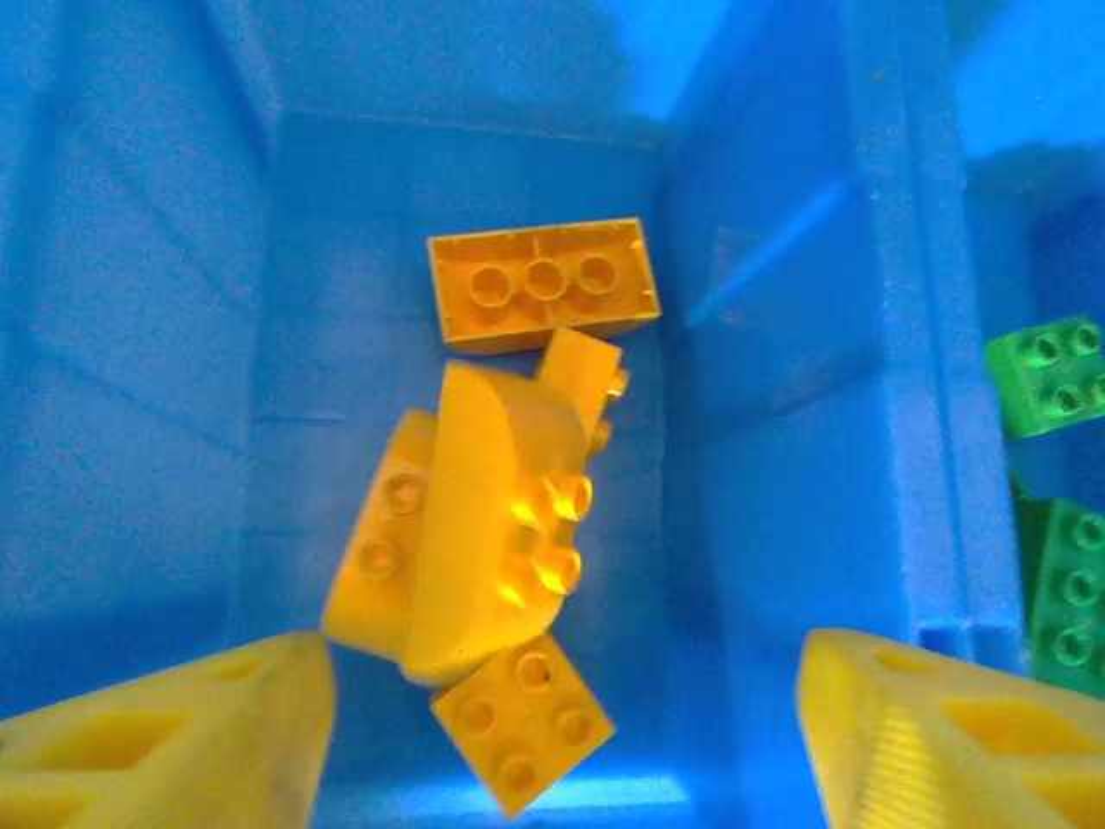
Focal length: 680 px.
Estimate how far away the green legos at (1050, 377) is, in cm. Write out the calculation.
True size ≈ 3.2 cm
Opposite edges: (1038, 325), (1063, 427)
Apparent size = √((1063 − 1038)² + (427 − 325)²) = 105 px
Depth = focal length × true size ÷ apparent size = 680 × 3.2 ÷ 105 = 20.7 cm
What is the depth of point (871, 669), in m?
0.076
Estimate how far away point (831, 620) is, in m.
0.123
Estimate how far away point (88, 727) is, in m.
0.069
